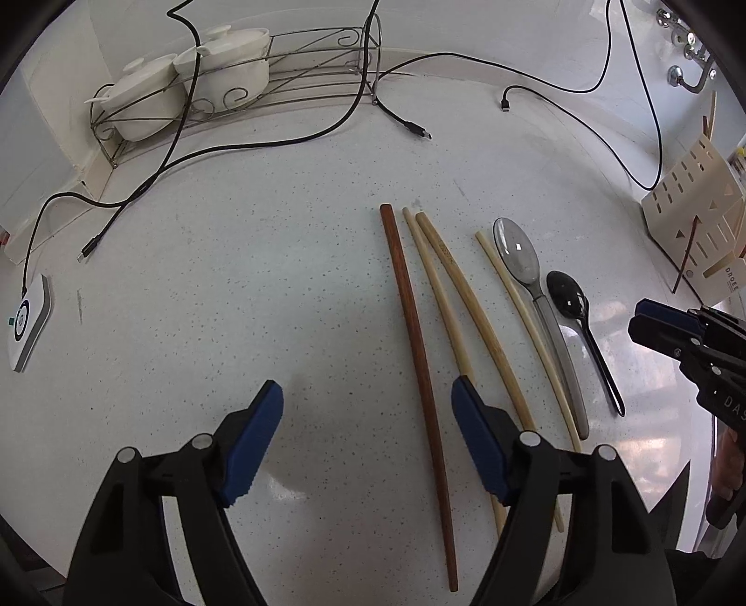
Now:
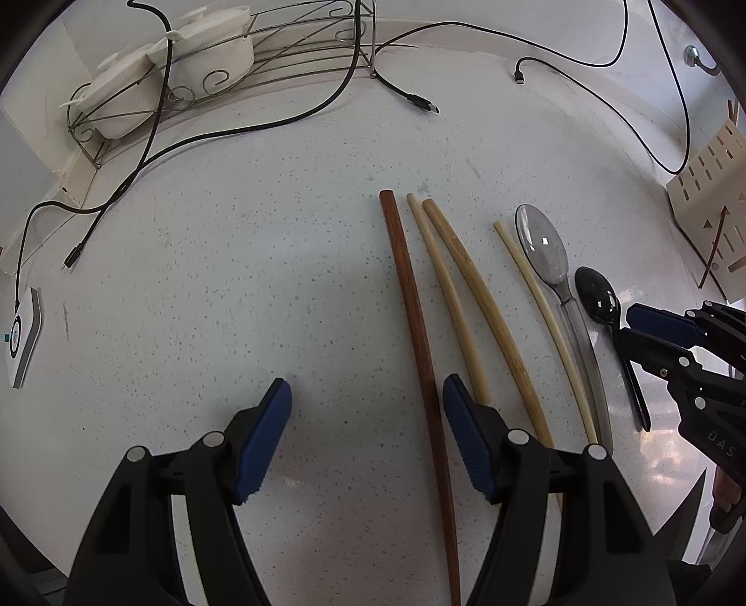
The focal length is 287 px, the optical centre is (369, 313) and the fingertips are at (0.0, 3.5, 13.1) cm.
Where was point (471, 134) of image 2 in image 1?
[458, 158]
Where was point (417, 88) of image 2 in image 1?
[413, 116]
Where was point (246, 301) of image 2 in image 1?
[265, 291]
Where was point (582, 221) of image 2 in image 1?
[555, 233]
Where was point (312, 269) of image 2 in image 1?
[322, 266]
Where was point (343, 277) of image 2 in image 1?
[349, 273]
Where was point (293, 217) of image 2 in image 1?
[306, 223]
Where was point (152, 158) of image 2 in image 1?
[173, 163]
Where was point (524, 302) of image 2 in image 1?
[501, 298]
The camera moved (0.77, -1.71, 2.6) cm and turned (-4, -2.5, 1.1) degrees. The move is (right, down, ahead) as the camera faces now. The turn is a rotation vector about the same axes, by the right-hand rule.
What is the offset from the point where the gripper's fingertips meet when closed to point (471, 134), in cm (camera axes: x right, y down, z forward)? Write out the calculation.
Same point in image 1: (458, 158)
Lens distortion: too large to triangulate
Depth by eye ~ 17.5 cm
Right of the camera ~ 7.6 cm
Down from the camera ~ -13.4 cm
Offset = (right, down, depth) - fingertips = (7.6, -13.4, 17.5) - (0.0, 3.5, 13.1) = (7.6, -16.9, 4.4) cm
Between the fingers? no
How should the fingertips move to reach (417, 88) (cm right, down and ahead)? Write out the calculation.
Same point in image 1: (413, 116)
Lens distortion: too large to triangulate
Depth by eye ~ 19.1 cm
Right of the camera ~ 4.2 cm
Down from the camera ~ -19.6 cm
Offset = (right, down, depth) - fingertips = (4.2, -19.6, 19.1) - (0.0, 3.5, 13.1) = (4.2, -23.1, 6.0) cm
Between the fingers? no
